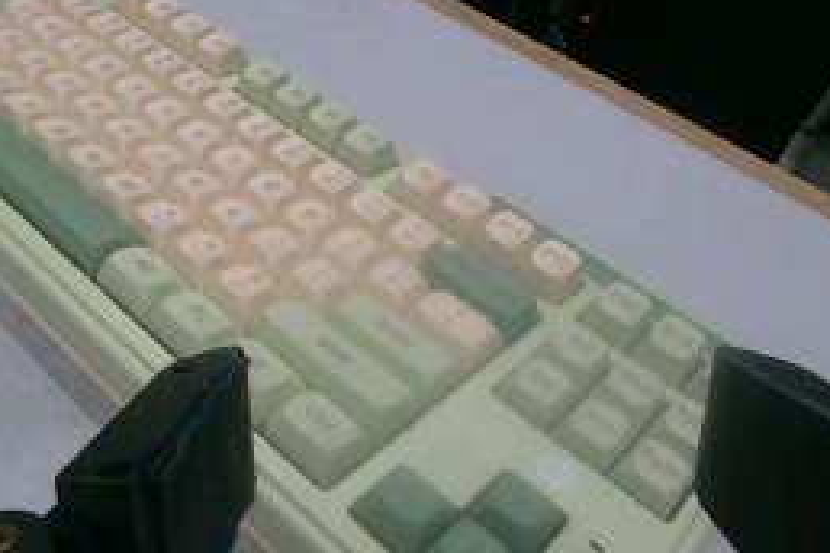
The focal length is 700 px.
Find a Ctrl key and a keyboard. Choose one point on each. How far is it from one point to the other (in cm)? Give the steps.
Ctrl key: at (320, 438), depth ≈ 16.6 cm
Keyboard: at (197, 210), depth ≈ 22.1 cm
Difference in the image plane ≈ 8.2 cm
Depth difference = 22.1 − 16.6 = 5.5 cm
Total distance = √(difference in the image plane² + depth difference²) = √(8.2² + 5.5²) = 9.9 cm
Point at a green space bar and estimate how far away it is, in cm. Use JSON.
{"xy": [11, 165], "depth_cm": 21.3}
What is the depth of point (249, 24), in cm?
40.8
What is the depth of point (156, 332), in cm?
18.6
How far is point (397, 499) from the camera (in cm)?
15.8
